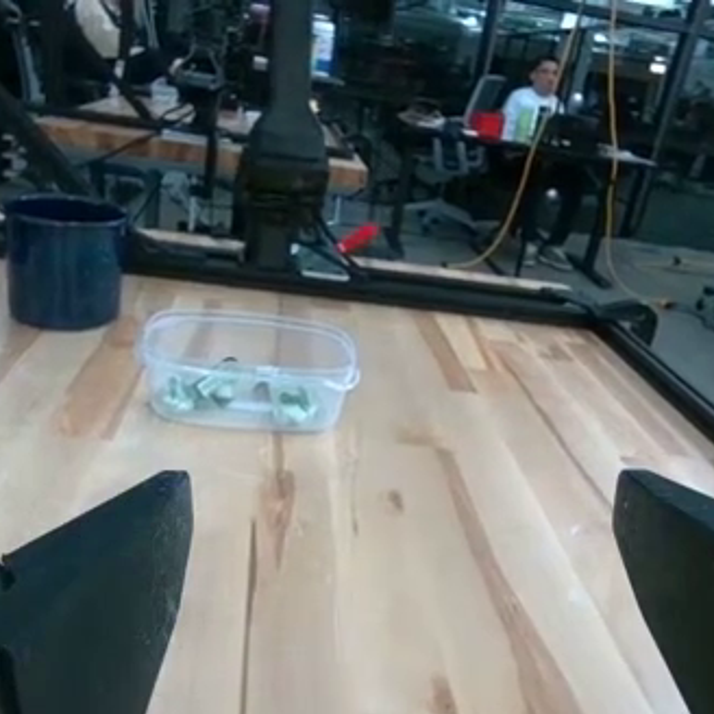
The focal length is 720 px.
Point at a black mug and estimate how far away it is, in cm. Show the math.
Position in the image: (66, 229)
Edge pixels: (7, 262), (122, 262)
Apparent size = 122 - 7 = 115 px
True size ≈ 8.6 cm
Depth = focal length * true size / apparent size = 720 * 8.6 / 115 = 53.8 cm
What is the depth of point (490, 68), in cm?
352.7
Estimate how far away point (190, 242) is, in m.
0.77
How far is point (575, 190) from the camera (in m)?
3.53
